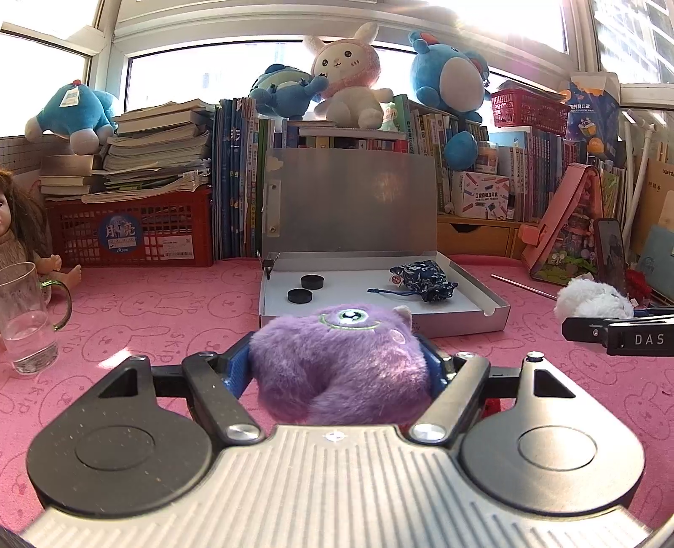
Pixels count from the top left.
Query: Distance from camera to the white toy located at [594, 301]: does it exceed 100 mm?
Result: Yes.
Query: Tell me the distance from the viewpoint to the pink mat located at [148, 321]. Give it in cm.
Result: Approximately 32.9 cm.
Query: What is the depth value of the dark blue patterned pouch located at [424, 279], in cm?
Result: Approximately 42.8 cm.
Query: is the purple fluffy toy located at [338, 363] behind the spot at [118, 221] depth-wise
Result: No.
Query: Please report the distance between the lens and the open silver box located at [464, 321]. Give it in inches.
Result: Approximately 13.1 in.
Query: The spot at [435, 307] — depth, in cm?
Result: Approximately 40.9 cm.
